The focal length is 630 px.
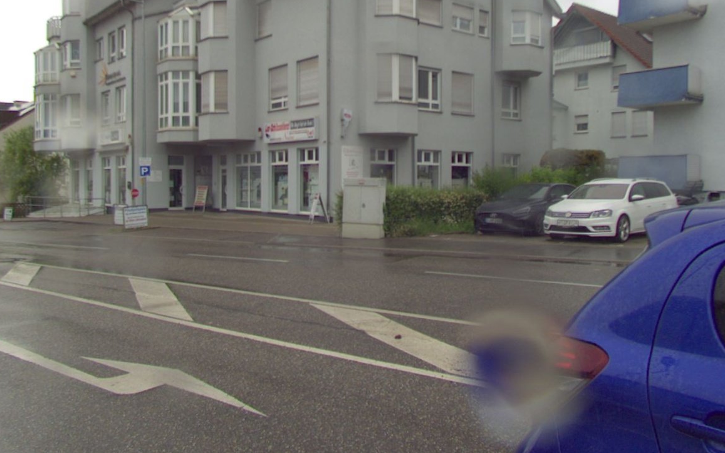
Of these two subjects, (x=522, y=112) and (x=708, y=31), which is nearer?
(x=708, y=31)

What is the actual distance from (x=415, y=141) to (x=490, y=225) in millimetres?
8224

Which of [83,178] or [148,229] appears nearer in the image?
[148,229]

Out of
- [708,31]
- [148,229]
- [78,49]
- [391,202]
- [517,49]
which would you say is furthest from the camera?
[78,49]

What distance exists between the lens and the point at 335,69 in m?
21.7

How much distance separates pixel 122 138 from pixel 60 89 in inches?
292

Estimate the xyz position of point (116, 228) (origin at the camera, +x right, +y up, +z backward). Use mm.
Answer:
(-9575, -80, -23879)

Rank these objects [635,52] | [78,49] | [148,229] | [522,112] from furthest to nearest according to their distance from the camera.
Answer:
[635,52] > [78,49] > [522,112] > [148,229]

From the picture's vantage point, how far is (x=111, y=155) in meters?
30.1

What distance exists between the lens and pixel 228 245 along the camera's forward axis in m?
16.5

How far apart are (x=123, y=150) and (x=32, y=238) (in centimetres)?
823

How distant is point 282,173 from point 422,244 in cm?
1032

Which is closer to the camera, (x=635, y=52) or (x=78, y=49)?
(x=78, y=49)

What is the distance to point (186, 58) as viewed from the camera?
26.4 meters

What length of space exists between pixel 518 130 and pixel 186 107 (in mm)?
14996

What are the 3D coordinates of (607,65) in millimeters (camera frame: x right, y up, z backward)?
(14978, 9620, -38756)

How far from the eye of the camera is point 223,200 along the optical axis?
28748 mm

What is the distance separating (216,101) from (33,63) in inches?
608

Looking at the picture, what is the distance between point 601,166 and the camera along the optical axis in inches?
1058

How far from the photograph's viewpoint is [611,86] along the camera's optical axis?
127 feet

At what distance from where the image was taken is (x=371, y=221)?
53.6 feet

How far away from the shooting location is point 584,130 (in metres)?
40.4

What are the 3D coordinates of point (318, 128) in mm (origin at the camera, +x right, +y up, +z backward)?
(-1613, 3439, -22331)
